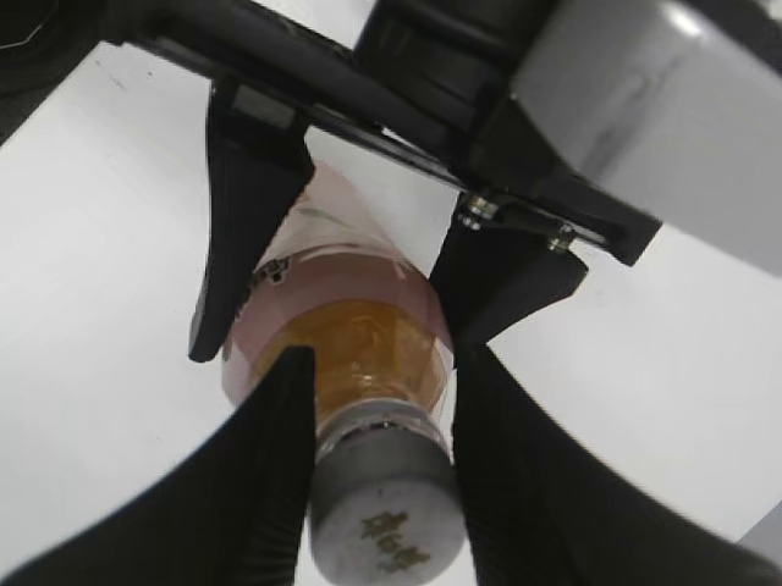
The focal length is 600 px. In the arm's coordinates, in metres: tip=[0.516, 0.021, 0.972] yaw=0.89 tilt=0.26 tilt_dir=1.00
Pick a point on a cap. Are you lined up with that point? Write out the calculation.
Cap: at (385, 519)
Going straight down, the gripper lands at: (387, 396)
Error right in the picture ≈ -0.008 m
Error up in the picture ≈ -0.006 m
Picture right, in the arm's axes = (cos(yaw), sin(yaw)) = (cos(0.89), sin(0.89)) = (0.629, 0.777)
Picture up, in the arm's axes = (-sin(yaw), cos(yaw)) = (-0.777, 0.629)
Move = error right × picture right + error up × picture up = -0.008 × (0.629, 0.777) + (-0.006) × (-0.777, 0.629) = (0.000, -0.010) m
Target = tip + move = (0.516, 0.021) + (0.000, -0.010) = (0.516, 0.011) m
Distance to move = √(0.000² + (-0.010)²) = 0.010 m
Lined up (within 0.02 m)? 0.010 < 0.02, so yes
